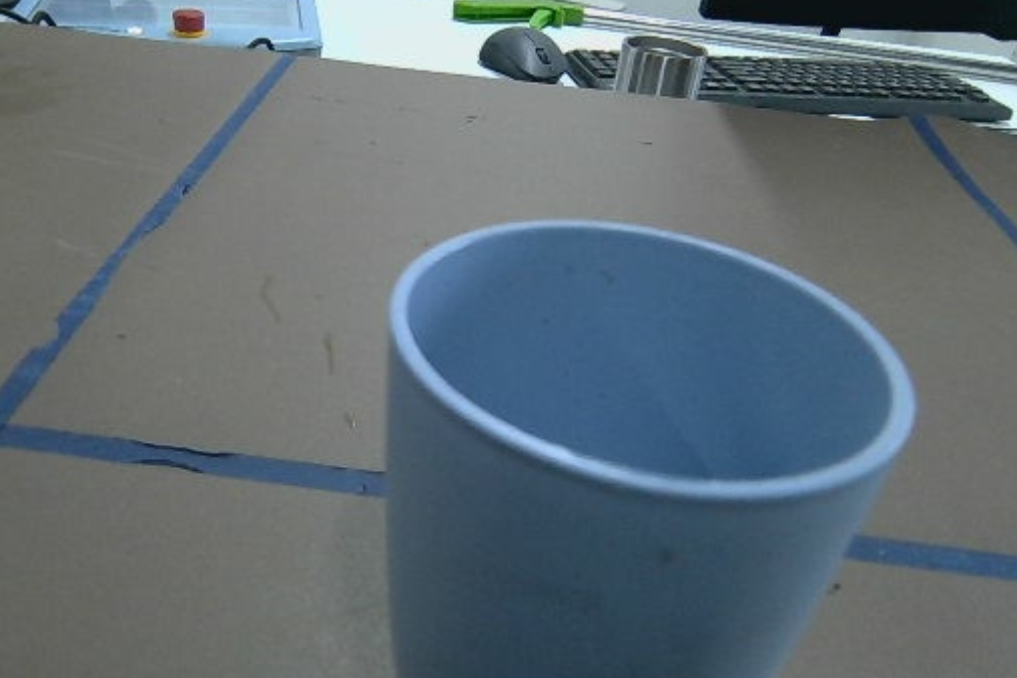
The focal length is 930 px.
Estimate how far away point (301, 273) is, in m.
0.367
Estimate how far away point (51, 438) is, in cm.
27.3
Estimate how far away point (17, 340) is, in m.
0.313
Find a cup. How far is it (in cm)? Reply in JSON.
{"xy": [648, 430], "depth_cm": 18.7}
